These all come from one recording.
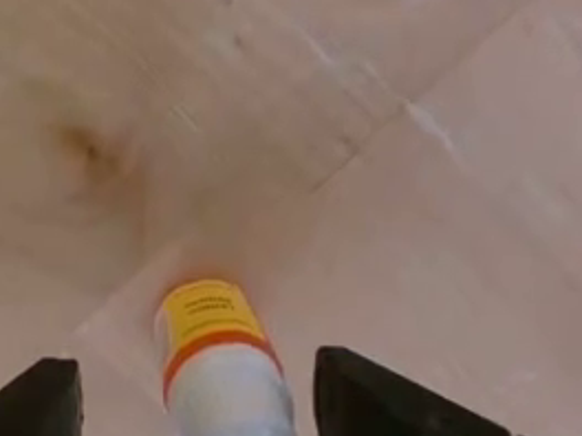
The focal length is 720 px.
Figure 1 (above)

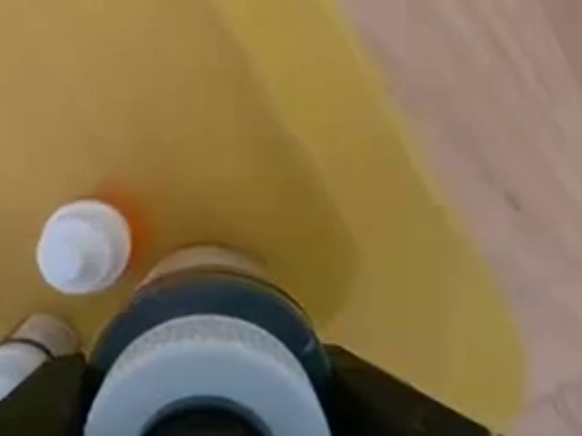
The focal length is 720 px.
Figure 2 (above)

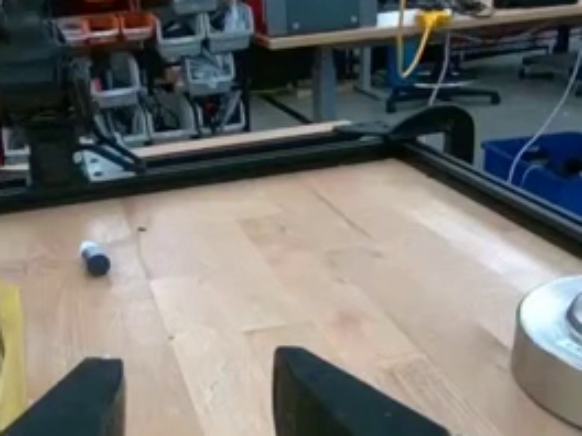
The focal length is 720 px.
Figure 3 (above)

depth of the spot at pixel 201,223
~648 millimetres

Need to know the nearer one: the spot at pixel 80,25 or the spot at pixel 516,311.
the spot at pixel 516,311

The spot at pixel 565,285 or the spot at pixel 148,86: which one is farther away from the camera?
the spot at pixel 148,86

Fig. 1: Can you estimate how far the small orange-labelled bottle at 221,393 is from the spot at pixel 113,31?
~57 millimetres

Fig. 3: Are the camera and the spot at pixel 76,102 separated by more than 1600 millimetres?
no

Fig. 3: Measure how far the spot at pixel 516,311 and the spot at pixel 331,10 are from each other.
~2076 millimetres

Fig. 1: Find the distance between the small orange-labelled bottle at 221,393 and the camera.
~97 millimetres

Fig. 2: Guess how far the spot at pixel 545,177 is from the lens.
~172 millimetres

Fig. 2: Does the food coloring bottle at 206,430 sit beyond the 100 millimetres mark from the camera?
no

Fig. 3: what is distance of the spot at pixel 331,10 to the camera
~2404 millimetres

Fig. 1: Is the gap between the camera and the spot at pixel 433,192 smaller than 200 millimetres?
yes

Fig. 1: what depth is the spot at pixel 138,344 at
~124 millimetres

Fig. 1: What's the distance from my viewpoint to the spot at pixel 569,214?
~139 millimetres

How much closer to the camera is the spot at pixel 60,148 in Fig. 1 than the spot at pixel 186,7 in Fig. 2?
49 millimetres

